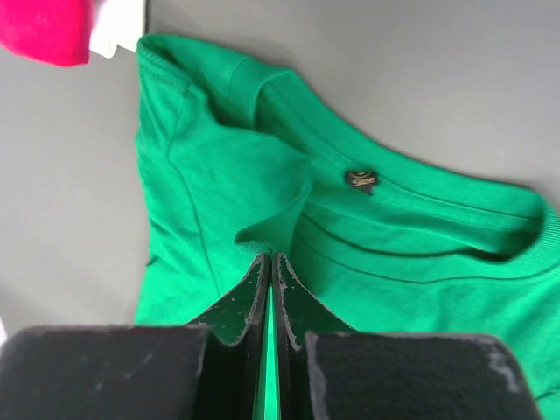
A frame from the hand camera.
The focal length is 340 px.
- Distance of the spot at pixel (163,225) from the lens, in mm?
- Roughly 252 millimeters from the viewpoint.
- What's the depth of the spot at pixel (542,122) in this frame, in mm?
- The camera is 144 millimeters from the spot at pixel (542,122).
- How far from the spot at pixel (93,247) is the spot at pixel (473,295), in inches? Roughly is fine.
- Just about 14 inches.
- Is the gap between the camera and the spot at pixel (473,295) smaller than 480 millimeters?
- Yes.
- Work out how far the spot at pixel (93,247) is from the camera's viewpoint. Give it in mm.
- 362 millimeters from the camera.
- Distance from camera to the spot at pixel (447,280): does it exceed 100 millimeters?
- Yes.
